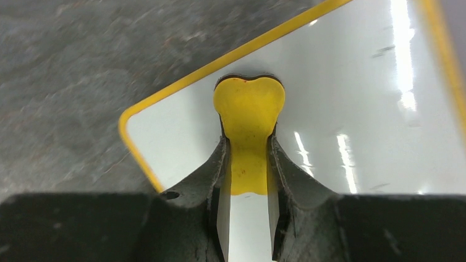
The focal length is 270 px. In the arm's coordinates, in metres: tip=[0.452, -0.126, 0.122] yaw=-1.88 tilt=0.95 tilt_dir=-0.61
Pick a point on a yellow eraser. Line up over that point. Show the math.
Yellow eraser: at (249, 114)
Where the gripper would land: (250, 144)
Gap right in the image ≈ -0.005 m
Gap up in the image ≈ 0.016 m
Image right, in the arm's axes = (cos(yaw), sin(yaw)) = (cos(-1.88), sin(-1.88)) = (-0.304, -0.953)
Image up, in the arm's axes = (-sin(yaw), cos(yaw)) = (0.953, -0.304)
Move = gap right * image right + gap up * image up = -0.005 * (-0.304, -0.953) + 0.016 * (0.953, -0.304) = (0.017, 0.000) m
Goal = tip + move = (0.452, -0.126) + (0.017, 0.000) = (0.469, -0.126) m
Length of the move = sqrt(0.017^2 + 0.000^2) = 0.017 m
Lined up before moving (within 0.02 m)? 0.017 < 0.02, so yes
